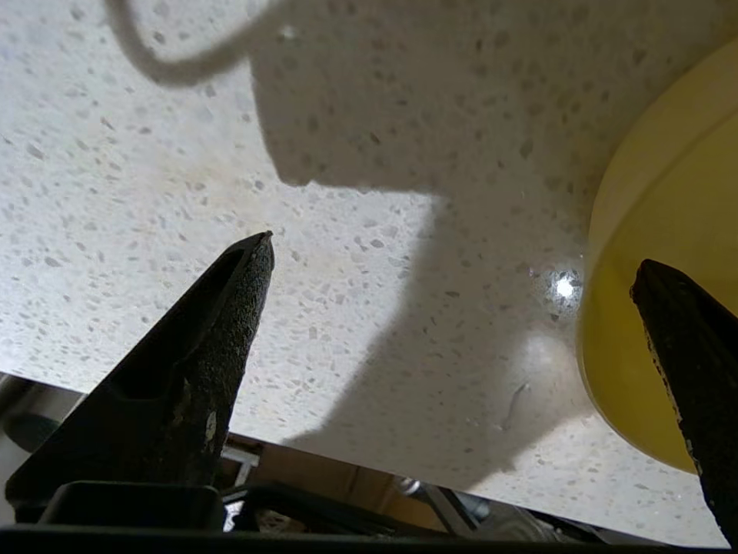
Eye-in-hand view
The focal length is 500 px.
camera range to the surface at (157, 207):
17cm
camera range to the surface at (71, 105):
16cm
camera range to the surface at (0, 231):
19cm
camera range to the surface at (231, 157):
16cm
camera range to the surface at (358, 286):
18cm
